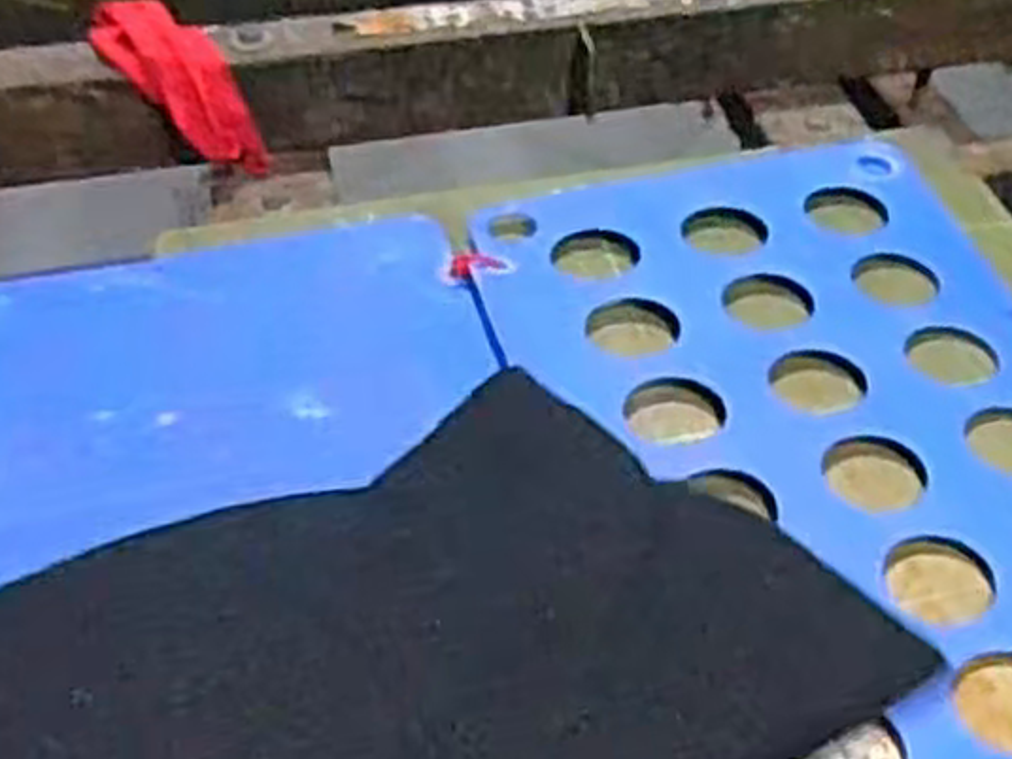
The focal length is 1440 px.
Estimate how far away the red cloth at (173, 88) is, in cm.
70.7
